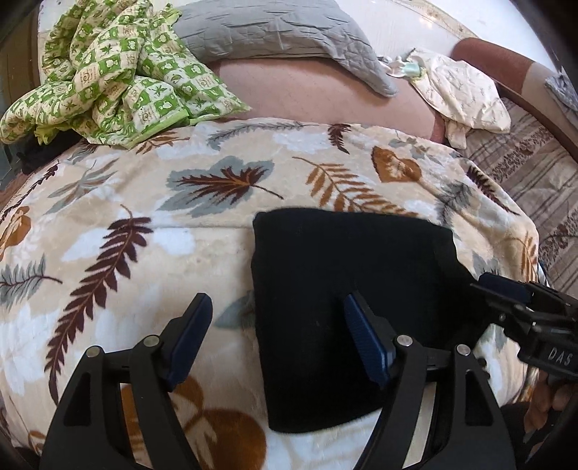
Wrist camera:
Compare the depth of the bare pink sheet at <317, 94> and the black pants at <343, 260>. Which is farther?
the bare pink sheet
Less than 8 centimeters between the lens and the leaf-patterned blanket at <125, 224>? True or false?
false
how far is it the bare pink sheet at <317, 94> to the leaf-patterned blanket at <125, 224>
No need to be exact.
around 50 centimeters
The point at <334, 343> from the black pants at <343, 260>, distance? No need to be exact.
around 6 centimeters
Is distance camera to the point at <393, 200> smaller than 70 centimeters? True or false?
true
The point at <237, 90> is less than 20 centimeters from camera, true? True or false?
false
what depth is the point at <431, 95> at
No need to be exact.
around 44 centimeters
Tell me if the point at <129, 355> is beyond 11 centimeters from the camera. True or false?
false
